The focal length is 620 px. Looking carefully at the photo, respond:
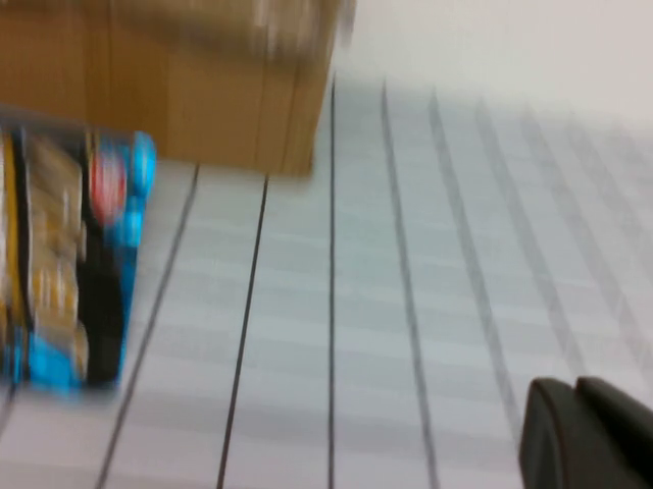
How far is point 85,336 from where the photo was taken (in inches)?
11.52

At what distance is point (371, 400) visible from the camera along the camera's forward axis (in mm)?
322

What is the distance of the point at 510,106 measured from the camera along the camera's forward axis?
0.639 m

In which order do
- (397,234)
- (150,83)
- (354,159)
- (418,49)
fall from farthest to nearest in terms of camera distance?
1. (418,49)
2. (354,159)
3. (397,234)
4. (150,83)

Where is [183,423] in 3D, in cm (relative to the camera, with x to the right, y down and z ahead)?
(-6.5, 7.6, 28.8)

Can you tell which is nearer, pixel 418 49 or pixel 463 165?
pixel 463 165

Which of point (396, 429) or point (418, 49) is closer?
point (396, 429)

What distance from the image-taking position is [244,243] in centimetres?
39.4

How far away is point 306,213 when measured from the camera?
43.5 cm

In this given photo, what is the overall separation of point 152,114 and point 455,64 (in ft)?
1.092

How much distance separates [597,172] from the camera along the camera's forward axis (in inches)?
23.18

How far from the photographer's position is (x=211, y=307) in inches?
13.66

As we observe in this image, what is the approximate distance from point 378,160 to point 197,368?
266 millimetres

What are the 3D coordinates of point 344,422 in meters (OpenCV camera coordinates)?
(0.010, 0.081, 0.307)

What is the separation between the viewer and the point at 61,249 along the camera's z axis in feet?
0.945

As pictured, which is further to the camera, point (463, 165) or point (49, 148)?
point (463, 165)

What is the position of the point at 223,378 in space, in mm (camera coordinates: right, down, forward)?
(-50, 60, 311)

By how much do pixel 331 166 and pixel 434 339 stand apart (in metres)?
0.183

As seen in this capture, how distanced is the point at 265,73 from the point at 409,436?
0.231m

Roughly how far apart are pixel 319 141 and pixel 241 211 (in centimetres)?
13.1

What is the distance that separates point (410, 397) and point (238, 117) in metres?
0.208

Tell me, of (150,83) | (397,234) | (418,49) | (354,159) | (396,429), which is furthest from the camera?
(418,49)

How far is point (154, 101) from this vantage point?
0.391m
